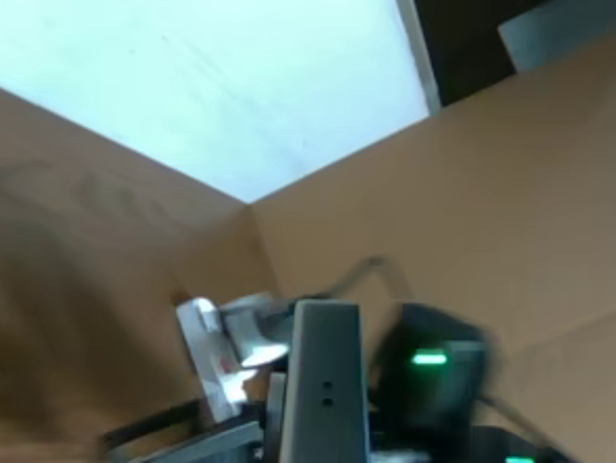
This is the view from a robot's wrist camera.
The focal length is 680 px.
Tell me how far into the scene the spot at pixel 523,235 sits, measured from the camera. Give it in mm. 1058
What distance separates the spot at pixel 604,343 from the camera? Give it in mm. 1002
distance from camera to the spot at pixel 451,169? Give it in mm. 1108
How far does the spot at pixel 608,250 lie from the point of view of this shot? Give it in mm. 1015
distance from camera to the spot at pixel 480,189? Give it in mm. 1089
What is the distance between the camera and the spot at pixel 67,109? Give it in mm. 698
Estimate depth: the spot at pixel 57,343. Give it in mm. 540
